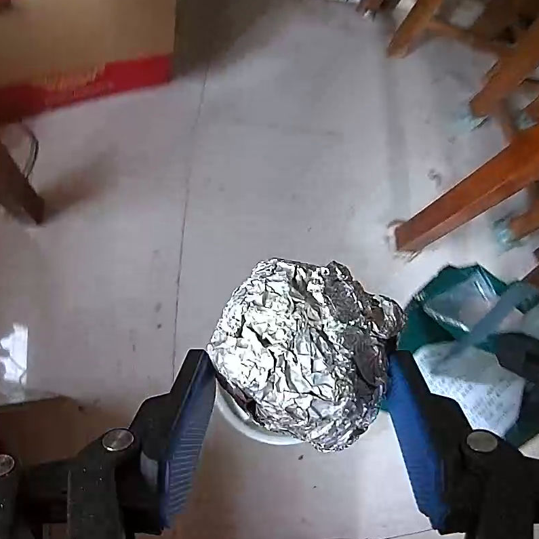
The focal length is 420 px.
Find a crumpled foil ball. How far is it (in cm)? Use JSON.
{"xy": [301, 349], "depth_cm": 10.6}
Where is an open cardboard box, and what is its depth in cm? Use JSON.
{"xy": [77, 30], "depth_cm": 51.2}
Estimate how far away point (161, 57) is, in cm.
65.6
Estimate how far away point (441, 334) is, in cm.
20.4
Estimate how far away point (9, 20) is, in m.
0.424
